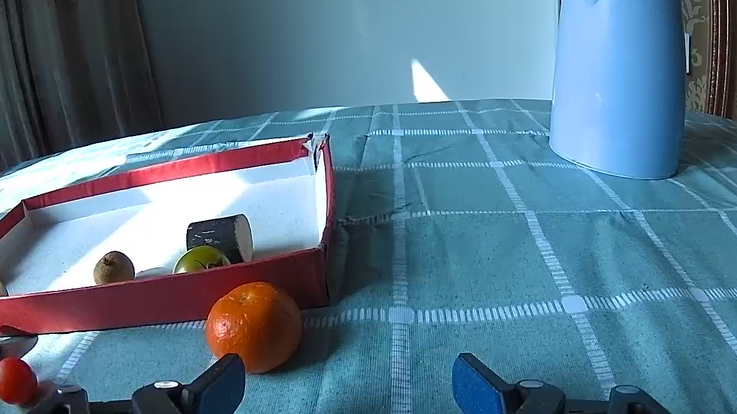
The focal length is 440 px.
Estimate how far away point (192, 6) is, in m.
1.13
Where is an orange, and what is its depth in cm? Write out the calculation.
Position in the image: (253, 321)
Edge pixels: (213, 305), (296, 347)
Apparent size = sqrt((296 - 213)^2 + (347 - 305)^2) = 93 px
Real size: about 4.3 cm
Distance from the camera = focal length * real size / apparent size = 440 * 4.3 / 93 = 20.3 cm
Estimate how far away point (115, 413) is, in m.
0.08
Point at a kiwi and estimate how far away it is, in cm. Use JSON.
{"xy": [112, 268], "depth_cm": 25.2}
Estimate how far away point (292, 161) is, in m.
0.39
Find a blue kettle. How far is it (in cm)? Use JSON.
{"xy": [617, 114], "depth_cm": 33.6}
